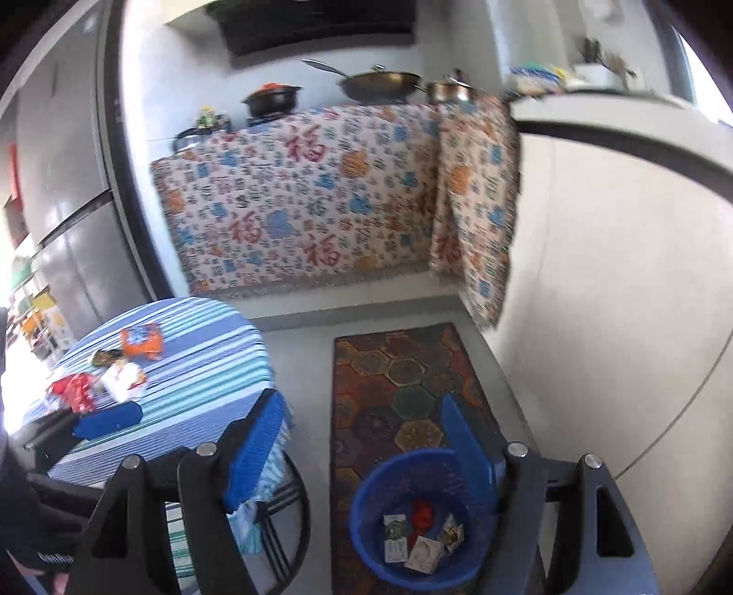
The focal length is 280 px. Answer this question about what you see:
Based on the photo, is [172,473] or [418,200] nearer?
[172,473]

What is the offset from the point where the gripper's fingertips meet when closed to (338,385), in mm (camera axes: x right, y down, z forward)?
(-80, 195, 805)

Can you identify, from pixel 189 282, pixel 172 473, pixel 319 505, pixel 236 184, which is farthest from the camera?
pixel 189 282

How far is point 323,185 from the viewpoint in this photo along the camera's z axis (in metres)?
0.808

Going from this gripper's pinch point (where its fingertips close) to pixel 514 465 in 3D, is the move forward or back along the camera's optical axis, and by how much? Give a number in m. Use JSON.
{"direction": "back", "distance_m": 0.064}

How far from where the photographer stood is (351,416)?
82.8 cm

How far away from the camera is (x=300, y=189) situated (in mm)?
811

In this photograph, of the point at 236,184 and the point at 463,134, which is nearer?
the point at 463,134

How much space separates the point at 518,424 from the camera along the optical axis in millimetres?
708

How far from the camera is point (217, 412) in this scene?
30.2 cm

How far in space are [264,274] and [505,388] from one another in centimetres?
93.0

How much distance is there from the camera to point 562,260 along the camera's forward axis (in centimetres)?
42.9

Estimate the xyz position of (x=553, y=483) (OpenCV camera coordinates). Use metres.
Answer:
(0.058, 0.050, 0.059)

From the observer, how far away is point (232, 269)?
0.960 m

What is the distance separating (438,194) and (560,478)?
2.959 ft

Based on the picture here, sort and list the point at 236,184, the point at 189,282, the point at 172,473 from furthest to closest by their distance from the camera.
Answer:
the point at 189,282, the point at 236,184, the point at 172,473

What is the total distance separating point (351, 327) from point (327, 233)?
16.38 inches

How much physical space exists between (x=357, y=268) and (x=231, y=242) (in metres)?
0.463

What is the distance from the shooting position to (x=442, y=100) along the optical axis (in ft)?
2.317

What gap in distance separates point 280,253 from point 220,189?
31.5 centimetres

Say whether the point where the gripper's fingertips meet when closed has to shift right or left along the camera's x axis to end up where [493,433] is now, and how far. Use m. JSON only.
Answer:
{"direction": "right", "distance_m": 0.043}

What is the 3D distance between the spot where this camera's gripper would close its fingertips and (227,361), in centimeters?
32.5

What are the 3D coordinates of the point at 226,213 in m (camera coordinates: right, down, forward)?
(-0.456, -0.348, 0.832)

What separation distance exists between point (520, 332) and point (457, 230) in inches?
15.11

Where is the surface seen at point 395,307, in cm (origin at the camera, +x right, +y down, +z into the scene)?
(13.5, -3.7, 112.3)

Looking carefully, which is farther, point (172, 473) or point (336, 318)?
point (336, 318)

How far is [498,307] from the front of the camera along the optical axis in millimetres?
725
